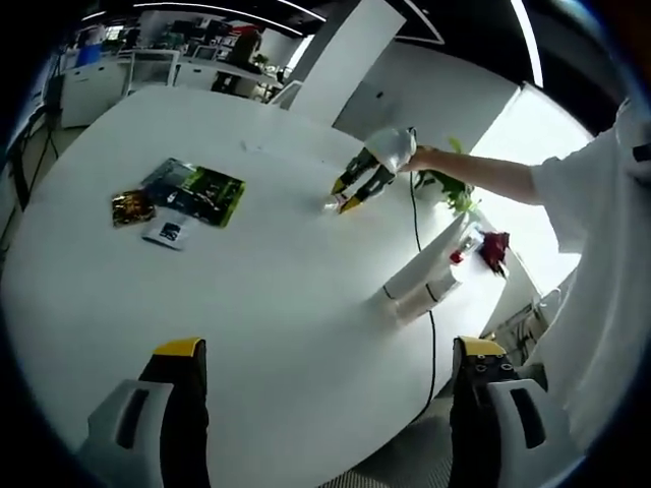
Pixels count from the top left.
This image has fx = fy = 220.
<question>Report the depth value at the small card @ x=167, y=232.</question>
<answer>It's 8.0 inches away.</answer>
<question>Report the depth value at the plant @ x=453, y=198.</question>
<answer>It's 35.9 inches away.</answer>
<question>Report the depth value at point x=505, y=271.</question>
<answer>It's 46.7 inches away.</answer>
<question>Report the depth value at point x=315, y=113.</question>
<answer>It's 100.0 inches away.</answer>
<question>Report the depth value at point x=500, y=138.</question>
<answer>It's 66.3 inches away.</answer>
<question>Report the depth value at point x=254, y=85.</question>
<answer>It's 125.8 inches away.</answer>
